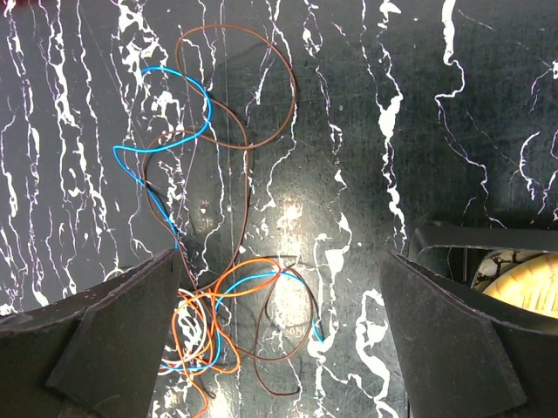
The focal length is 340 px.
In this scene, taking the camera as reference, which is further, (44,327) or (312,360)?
(312,360)

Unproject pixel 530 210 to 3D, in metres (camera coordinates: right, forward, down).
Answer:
(0.152, 0.207, -0.001)

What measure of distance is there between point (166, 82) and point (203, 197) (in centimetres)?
10.5

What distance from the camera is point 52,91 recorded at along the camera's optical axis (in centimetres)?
34.9

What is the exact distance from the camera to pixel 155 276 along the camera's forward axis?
12.0 centimetres

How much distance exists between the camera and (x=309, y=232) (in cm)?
26.4

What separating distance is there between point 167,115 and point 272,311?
0.632 ft

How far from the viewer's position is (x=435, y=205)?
22.7 cm

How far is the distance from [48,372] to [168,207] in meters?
0.257

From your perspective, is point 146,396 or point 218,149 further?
point 218,149

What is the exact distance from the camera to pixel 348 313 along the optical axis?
0.261m

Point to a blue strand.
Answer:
(174,72)

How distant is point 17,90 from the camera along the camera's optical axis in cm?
37.0

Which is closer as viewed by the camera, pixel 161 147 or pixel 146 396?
pixel 146 396

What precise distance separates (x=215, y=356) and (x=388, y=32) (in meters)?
0.300

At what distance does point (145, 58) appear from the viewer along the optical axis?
11.81 inches

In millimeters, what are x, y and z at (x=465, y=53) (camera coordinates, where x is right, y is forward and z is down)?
(113, 209, -99)

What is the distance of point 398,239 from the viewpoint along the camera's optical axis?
9.45 inches
